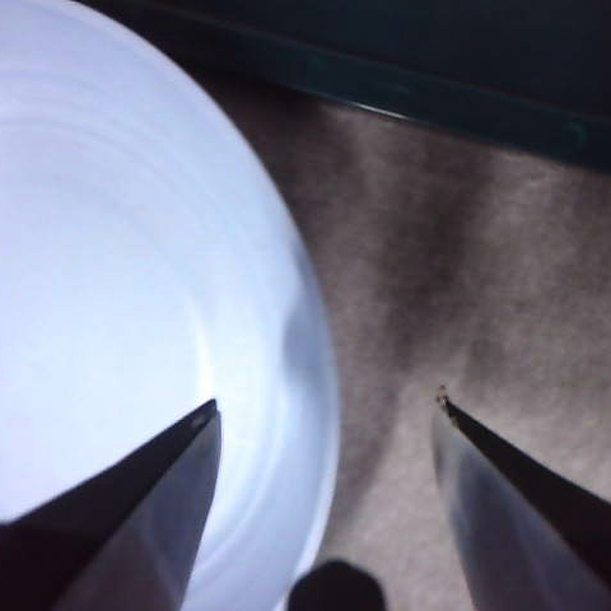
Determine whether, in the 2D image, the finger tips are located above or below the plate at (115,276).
Below.
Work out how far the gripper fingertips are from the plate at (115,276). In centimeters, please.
8.3 centimeters.
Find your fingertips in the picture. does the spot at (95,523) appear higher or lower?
Lower.
